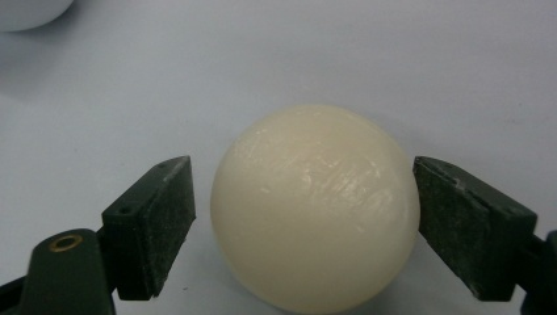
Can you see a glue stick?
nope

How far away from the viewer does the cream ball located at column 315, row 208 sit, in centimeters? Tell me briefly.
8.1 cm from the camera.

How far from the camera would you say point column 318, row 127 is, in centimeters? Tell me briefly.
Somewhere near 8.9 cm.

